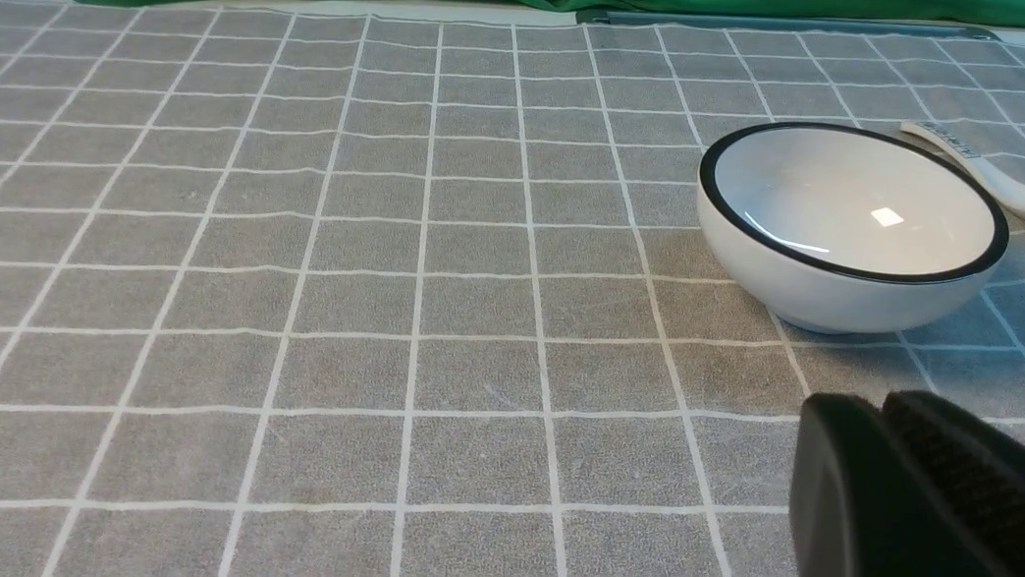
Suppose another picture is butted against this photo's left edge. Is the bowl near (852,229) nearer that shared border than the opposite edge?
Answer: no
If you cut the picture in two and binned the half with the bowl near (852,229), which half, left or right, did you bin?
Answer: right
